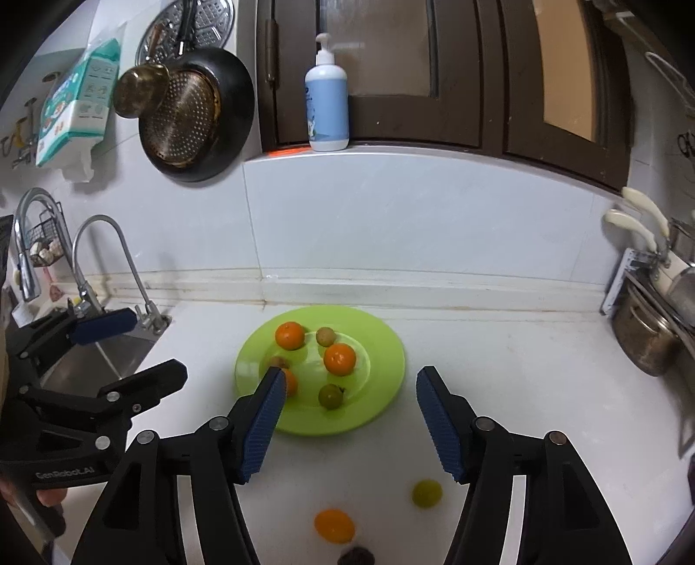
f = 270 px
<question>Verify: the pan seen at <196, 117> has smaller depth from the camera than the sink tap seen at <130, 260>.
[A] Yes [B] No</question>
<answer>[A] Yes</answer>
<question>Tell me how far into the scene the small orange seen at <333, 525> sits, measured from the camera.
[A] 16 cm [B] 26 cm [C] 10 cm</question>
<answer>[A] 16 cm</answer>
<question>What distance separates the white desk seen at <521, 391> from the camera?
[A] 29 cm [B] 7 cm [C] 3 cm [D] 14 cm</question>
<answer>[A] 29 cm</answer>
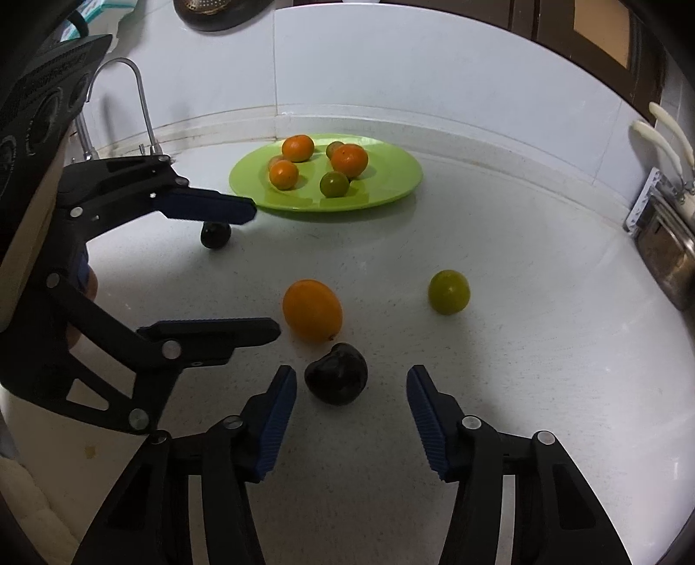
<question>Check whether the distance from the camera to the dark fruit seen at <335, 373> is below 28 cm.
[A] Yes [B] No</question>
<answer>[A] Yes</answer>
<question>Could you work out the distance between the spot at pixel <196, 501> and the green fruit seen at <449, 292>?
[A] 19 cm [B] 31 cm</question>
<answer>[A] 19 cm</answer>
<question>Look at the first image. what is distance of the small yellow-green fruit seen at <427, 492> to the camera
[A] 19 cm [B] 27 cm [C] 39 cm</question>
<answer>[A] 19 cm</answer>
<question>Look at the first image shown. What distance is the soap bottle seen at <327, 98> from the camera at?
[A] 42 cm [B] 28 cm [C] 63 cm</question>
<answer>[B] 28 cm</answer>
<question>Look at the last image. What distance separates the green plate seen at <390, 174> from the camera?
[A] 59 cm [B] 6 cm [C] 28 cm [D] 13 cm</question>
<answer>[C] 28 cm</answer>
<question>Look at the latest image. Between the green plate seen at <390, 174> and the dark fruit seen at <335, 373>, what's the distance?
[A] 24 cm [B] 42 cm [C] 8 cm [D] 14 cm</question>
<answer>[A] 24 cm</answer>
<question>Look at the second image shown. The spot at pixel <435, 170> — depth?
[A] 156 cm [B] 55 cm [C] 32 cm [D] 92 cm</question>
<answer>[C] 32 cm</answer>
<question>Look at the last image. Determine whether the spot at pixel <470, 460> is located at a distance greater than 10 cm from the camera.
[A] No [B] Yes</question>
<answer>[A] No</answer>
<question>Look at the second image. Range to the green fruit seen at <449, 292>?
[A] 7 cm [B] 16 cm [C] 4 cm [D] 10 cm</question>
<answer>[B] 16 cm</answer>
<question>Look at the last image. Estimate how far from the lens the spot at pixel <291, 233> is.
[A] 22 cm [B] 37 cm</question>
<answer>[A] 22 cm</answer>
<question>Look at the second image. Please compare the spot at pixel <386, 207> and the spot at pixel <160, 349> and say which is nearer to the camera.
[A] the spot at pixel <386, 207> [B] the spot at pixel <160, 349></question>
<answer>[B] the spot at pixel <160, 349></answer>
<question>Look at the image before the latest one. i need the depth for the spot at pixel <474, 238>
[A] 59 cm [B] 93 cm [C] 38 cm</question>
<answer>[C] 38 cm</answer>
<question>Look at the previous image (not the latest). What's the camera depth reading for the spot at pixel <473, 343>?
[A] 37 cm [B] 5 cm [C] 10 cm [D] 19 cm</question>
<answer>[A] 37 cm</answer>
